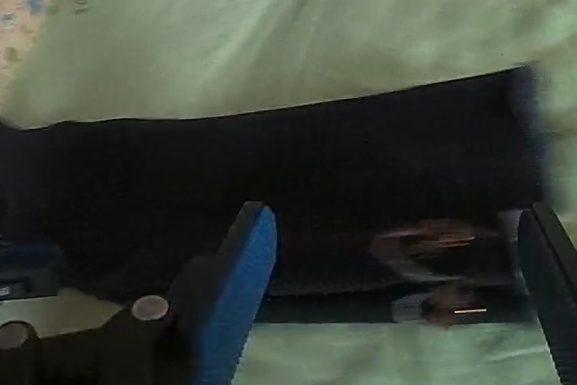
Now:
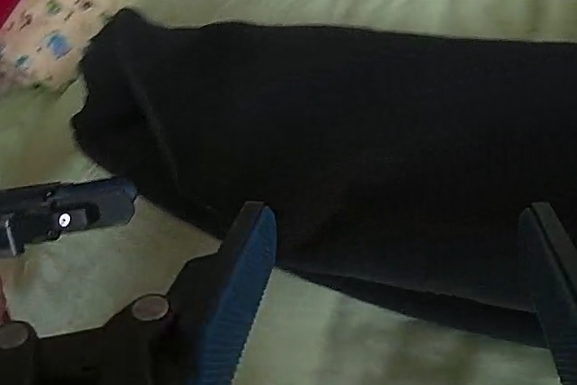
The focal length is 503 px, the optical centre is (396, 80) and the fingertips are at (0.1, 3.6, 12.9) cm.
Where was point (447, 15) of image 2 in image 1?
[202, 100]
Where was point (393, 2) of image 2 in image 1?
[170, 93]
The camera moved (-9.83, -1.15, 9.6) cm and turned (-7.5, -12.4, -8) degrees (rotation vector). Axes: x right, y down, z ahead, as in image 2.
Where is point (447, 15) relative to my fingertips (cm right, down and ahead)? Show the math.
Same point in image 1: (202, 100)
Lens distortion: too large to triangulate
Estimated depth ≈ 30.3 cm
Right of the camera = (x - centre x) * depth / focal length = (447 - 396) * 30.3 / 503 = 3.1 cm
Down from the camera = (y - centre y) * depth / focal length = (15 - 80) * 30.3 / 503 = -3.9 cm
From the fingertips = (right, down, depth) - fingertips = (3.1, -3.9, 30.3) - (0.1, 3.6, 12.9) = (3.0, -7.5, 17.4) cm
Is that point where the fingertips would close? no
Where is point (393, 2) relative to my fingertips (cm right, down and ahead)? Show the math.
Same point in image 1: (170, 93)
Lens distortion: too large to triangulate
Estimated depth ≈ 33.6 cm
Right of the camera = (x - centre x) * depth / focal length = (393 - 396) * 33.6 / 503 = -0.2 cm
Down from the camera = (y - centre y) * depth / focal length = (2 - 80) * 33.6 / 503 = -5.2 cm
From the fingertips = (right, down, depth) - fingertips = (-0.2, -5.2, 33.6) - (0.1, 3.6, 12.9) = (-0.3, -8.8, 20.7) cm
Is that point where the fingertips would close? no
